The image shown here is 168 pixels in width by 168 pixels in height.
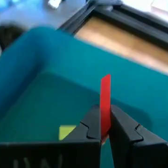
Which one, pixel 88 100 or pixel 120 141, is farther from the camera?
pixel 88 100

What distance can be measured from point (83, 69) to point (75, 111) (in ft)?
0.179

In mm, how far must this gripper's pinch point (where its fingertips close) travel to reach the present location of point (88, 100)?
81

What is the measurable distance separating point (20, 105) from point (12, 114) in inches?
0.52

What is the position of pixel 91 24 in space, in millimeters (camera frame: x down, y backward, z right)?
(-112, -282, 14)

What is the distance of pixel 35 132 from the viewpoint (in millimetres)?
157

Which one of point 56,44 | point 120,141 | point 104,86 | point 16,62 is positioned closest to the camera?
point 120,141

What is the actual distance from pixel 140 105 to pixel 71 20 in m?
0.177

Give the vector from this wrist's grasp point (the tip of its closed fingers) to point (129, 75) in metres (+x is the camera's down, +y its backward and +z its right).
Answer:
(-0.030, -0.065, 0.037)

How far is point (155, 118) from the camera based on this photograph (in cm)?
18.6

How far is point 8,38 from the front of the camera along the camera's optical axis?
0.208 metres

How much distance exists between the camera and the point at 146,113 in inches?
7.51

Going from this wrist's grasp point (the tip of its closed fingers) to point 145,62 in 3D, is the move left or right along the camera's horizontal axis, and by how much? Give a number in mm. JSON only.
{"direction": "right", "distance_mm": 84}

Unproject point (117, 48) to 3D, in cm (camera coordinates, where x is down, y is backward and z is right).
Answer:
(-6.0, -25.4, 5.8)

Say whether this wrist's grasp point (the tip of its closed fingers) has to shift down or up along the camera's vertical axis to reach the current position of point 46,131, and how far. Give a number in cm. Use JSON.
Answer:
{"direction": "down", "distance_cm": 2.9}

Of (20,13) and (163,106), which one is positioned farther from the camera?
(20,13)

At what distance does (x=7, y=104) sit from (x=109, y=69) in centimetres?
11.9

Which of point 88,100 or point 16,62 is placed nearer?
point 16,62

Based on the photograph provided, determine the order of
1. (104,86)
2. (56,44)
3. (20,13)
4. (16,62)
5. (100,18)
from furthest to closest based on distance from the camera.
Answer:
(20,13), (100,18), (56,44), (16,62), (104,86)

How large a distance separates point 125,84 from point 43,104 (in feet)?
0.330

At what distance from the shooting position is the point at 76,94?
0.191m

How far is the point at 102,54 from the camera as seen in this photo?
0.564 ft

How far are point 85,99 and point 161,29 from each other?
9.18 inches

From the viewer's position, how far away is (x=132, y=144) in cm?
5.4

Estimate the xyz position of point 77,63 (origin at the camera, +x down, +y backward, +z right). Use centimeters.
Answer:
(-2.6, -19.3, -0.8)

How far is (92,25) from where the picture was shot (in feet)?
0.917

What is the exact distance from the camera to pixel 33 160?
0.119 ft
